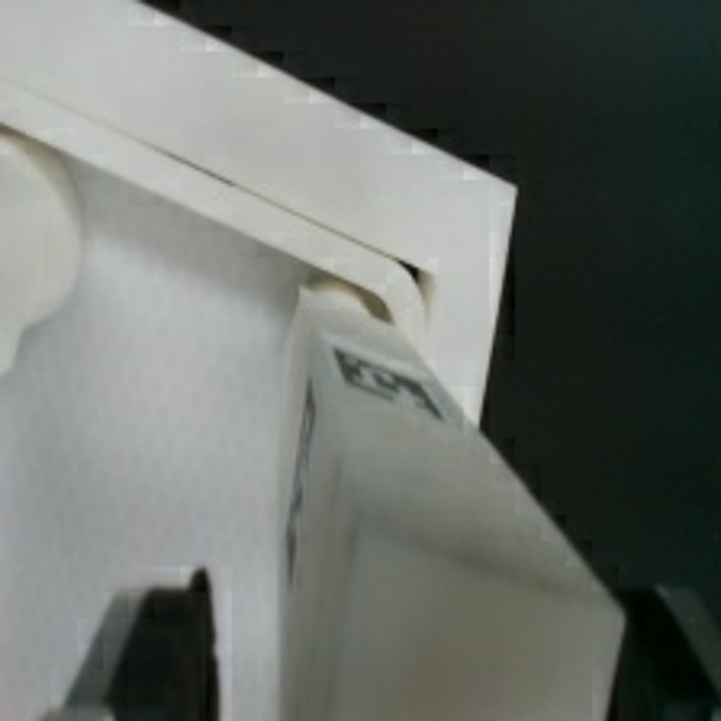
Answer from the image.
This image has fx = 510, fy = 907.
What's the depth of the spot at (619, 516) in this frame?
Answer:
19.6 cm.
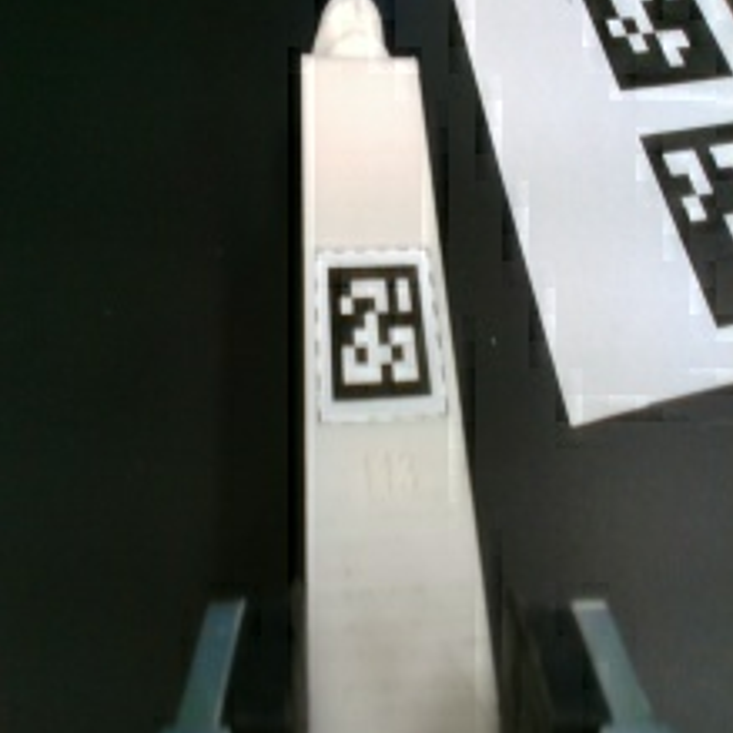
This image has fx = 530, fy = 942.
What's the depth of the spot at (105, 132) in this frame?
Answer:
17.1 cm.
